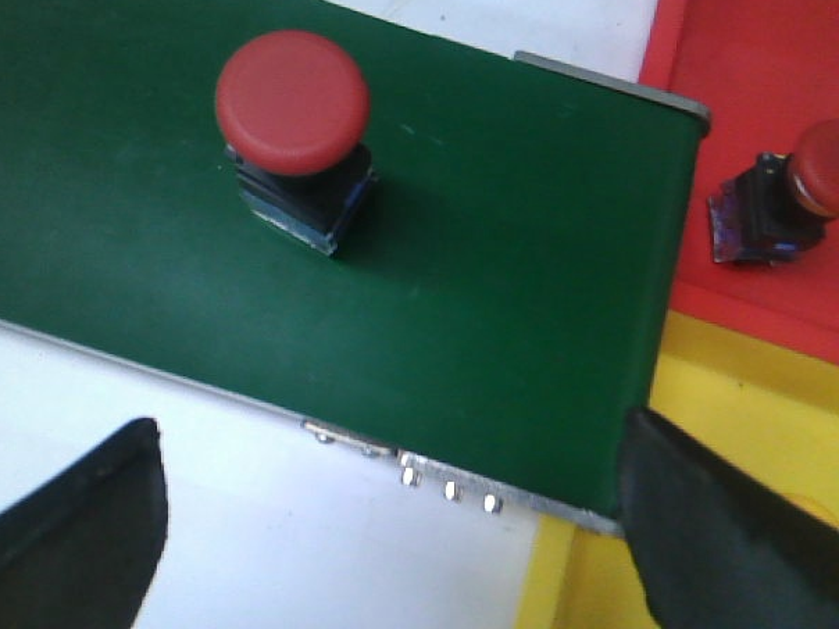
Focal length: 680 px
pre-approach gripper alignment for the red tray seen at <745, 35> - 17 cm to the right, then 6 cm up
pre-approach gripper alignment for the red button seen at <291, 90> - 3 cm to the left, then 6 cm up
remaining fingertip advance to the red tray - 27 cm
the red button seen at <291, 90> forward separation from the fingertips along the approach axis - 8 cm
